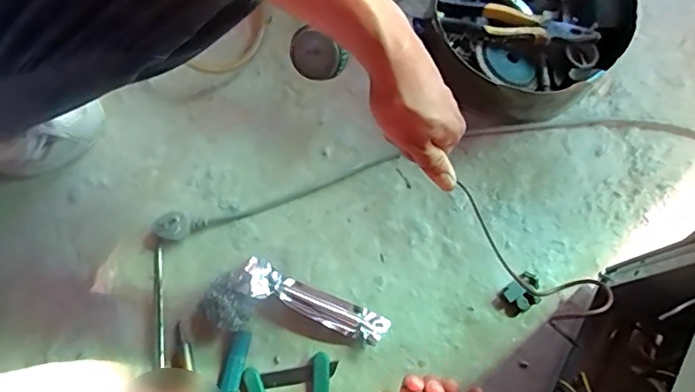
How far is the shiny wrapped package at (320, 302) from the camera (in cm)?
61.6
